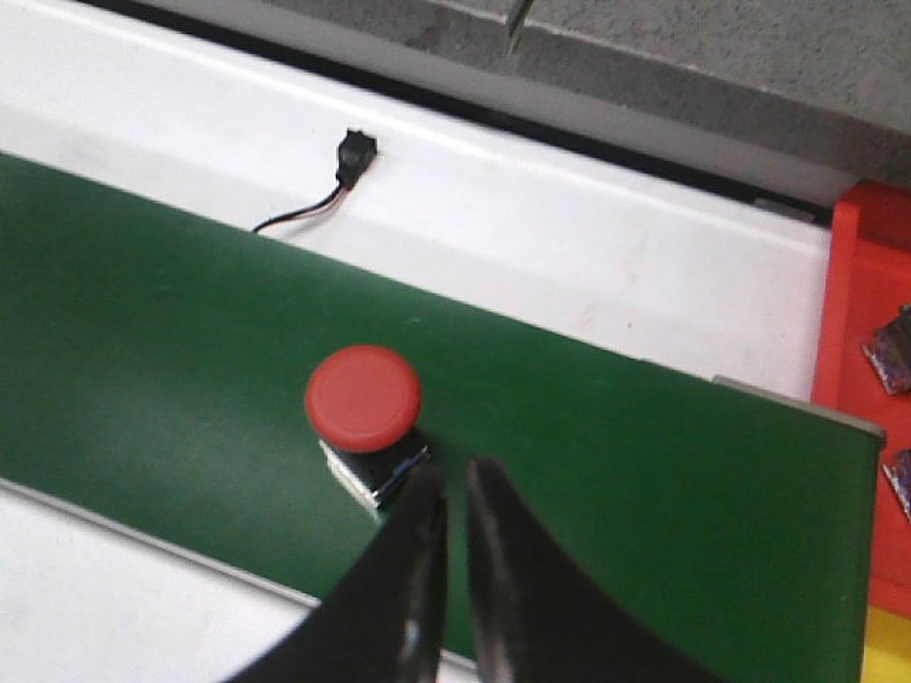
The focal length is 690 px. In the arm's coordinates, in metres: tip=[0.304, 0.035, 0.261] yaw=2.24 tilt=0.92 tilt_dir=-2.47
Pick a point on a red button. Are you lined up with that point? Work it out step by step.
Red button: pixel (362, 401)
Spot straight below the gripper: (471, 653)
Offset right in the picture ≈ -0.031 m
Offset up in the picture ≈ 0.062 m
Picture right, in the arm's axes = (cos(yaw), sin(yaw)) = (cos(2.24), sin(2.24)) = (-0.620, 0.784)
Picture up, in the arm's axes = (-sin(yaw), cos(yaw)) = (-0.784, -0.620)
Move = offset right · picture right + offset up · picture up = -0.031 · (-0.620, 0.784) + 0.062 · (-0.784, -0.620) = (-0.029, -0.063) m
Target = tip + move = (0.304, 0.035) + (-0.029, -0.063) = (0.275, -0.028) m
Distance to move = √((-0.029)² + (-0.063)²) = 0.069 m
Lined up (within 0.02 m)? 0.069 ≥ 0.02, so no
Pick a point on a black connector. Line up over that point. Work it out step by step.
Black connector: pixel (359, 148)
Spot straight below the gripper: (471, 653)
Offset right in the picture ≈ -0.060 m
Offset up in the picture ≈ 0.298 m
Picture right, in the arm's axes = (cos(yaw), sin(yaw)) = (cos(2.24), sin(2.24)) = (-0.620, 0.784)
Picture up, in the arm's axes = (-sin(yaw), cos(yaw)) = (-0.784, -0.620)
Move = offset right · picture right + offset up · picture up = -0.060 · (-0.620, 0.784) + 0.298 · (-0.784, -0.620) = (-0.196, -0.232) m
Target = tip + move = (0.304, 0.035) + (-0.196, -0.232) = (0.108, -0.197) m
Distance to move = √((-0.196)² + (-0.232)²) = 0.304 m
Lined up before the move (within 0.02 m)? 0.304 ≥ 0.02, so no
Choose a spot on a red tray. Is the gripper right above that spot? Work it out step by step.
Red tray: pixel (869, 283)
Spot straight below the gripper: (471, 653)
Offset right in the picture ≈ 0.245 m
Offset up in the picture ≈ 0.204 m
Picture right, in the arm's axes = (cos(yaw), sin(yaw)) = (cos(2.24), sin(2.24)) = (-0.620, 0.784)
Picture up, in the arm's axes = (-sin(yaw), cos(yaw)) = (-0.784, -0.620)
Move = offset right · picture right + offset up · picture up = 0.245 · (-0.620, 0.784) + 0.204 · (-0.784, -0.620) = (-0.312, 0.066) m
Target = tip + move = (0.304, 0.035) + (-0.312, 0.066) = (-0.008, 0.101) m
Distance to move = √((-0.312)² + 0.066²) = 0.319 m
Lined up (within 0.02 m)? 0.319 ≥ 0.02, so no
